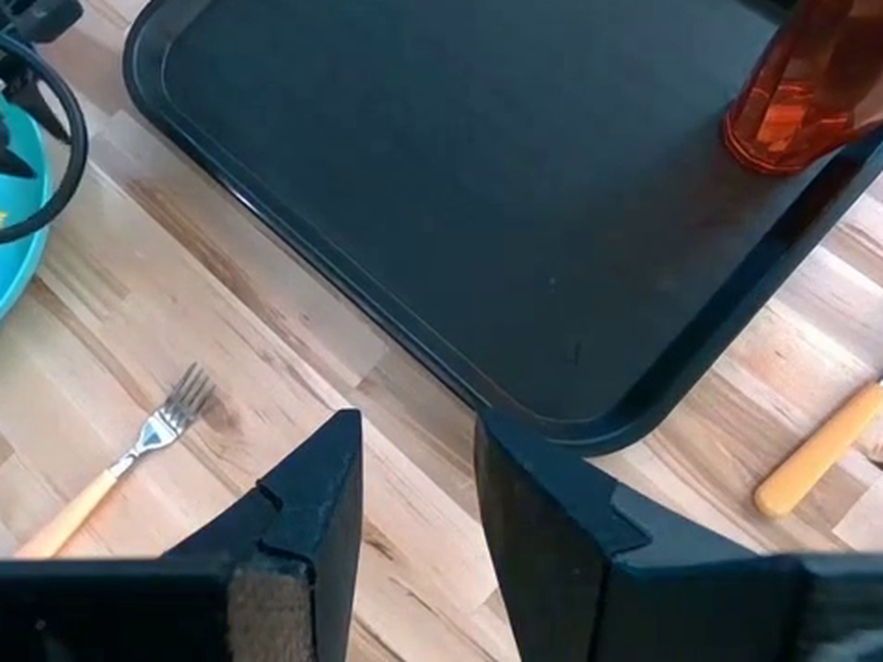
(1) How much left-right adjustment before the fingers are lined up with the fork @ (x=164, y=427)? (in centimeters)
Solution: left: 14.8 cm
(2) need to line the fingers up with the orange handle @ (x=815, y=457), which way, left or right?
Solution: right
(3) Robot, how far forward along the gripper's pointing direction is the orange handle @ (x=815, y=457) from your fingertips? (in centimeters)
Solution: approximately 19.8 cm
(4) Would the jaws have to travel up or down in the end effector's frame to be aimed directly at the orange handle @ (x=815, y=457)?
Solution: down
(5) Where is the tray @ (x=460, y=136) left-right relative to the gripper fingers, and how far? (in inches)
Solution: right: 2.1 in
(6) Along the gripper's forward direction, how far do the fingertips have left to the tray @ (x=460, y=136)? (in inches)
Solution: approximately 13.3 in
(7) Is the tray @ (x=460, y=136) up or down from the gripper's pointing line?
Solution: up
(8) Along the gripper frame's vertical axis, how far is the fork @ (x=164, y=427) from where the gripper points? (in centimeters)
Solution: down: 14.8 cm
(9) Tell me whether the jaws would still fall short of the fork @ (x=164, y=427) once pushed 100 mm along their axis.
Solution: yep
